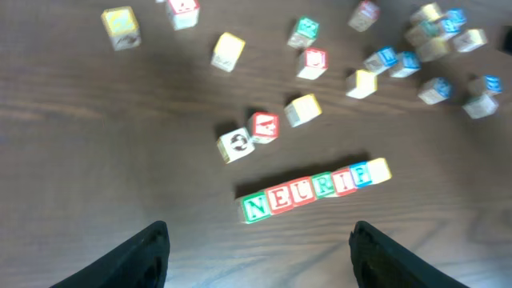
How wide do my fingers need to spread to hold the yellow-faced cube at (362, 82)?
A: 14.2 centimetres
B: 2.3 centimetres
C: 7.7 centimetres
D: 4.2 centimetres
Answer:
D
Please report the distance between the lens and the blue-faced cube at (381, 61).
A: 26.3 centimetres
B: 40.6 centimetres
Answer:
B
